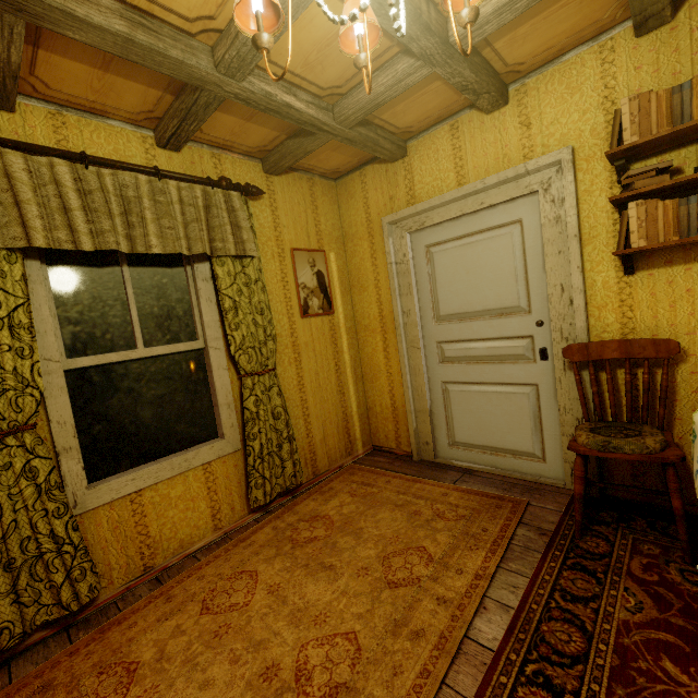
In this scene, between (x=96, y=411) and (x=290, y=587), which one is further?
(x=96, y=411)

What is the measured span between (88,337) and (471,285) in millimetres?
2750

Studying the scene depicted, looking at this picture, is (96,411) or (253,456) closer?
(96,411)

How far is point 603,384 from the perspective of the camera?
233 cm

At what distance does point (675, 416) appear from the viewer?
211cm

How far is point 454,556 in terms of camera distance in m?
2.04

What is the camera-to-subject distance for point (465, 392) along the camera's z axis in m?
3.07

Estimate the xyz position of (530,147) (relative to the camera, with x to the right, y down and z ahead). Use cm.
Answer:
(125, -139, 240)

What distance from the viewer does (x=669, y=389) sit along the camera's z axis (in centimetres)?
211

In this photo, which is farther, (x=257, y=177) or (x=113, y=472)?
(x=257, y=177)

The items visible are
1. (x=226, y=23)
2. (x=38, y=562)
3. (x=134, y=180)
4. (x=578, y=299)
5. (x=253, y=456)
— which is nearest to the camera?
(x=226, y=23)

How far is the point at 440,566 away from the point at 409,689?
69 cm

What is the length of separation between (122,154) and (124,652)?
2.80 meters

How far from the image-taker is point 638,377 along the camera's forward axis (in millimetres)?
2203

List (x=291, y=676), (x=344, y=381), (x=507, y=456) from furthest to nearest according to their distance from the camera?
(x=344, y=381)
(x=507, y=456)
(x=291, y=676)

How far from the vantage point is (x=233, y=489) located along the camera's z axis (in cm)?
268

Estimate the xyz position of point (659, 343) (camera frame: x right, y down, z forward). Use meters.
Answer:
(1.79, -0.03, 2.01)

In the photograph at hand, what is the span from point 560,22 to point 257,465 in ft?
11.1

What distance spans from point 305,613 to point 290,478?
1186 millimetres

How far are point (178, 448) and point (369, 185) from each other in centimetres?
282

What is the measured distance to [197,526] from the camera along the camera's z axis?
2.47 m

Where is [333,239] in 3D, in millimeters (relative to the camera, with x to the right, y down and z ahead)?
(-162, -1121, 3570)

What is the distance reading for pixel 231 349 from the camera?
8.59 feet
